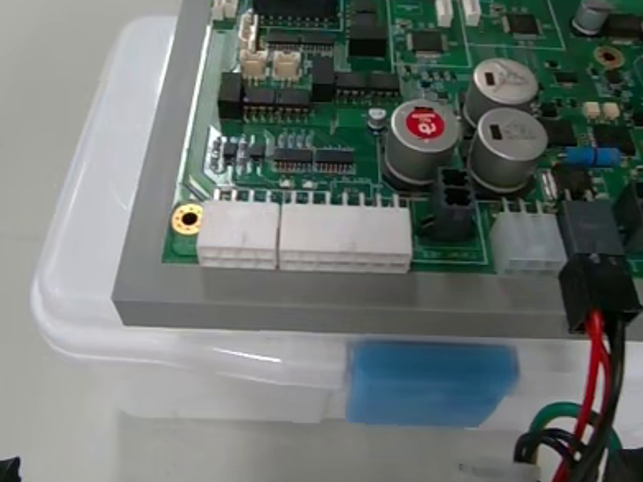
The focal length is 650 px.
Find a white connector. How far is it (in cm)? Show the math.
Pixel: (342, 239)
Opposite edges: (280, 238), (410, 238)
Size in the image = 410 − 280 = 130 px
True size ≈ 3.1 cm
Depth = focal length × true size ÷ size in the image = 650 × 3.1 ÷ 130 = 15.5 cm
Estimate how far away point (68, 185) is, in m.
0.225
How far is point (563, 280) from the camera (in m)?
0.155
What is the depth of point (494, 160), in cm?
16.3
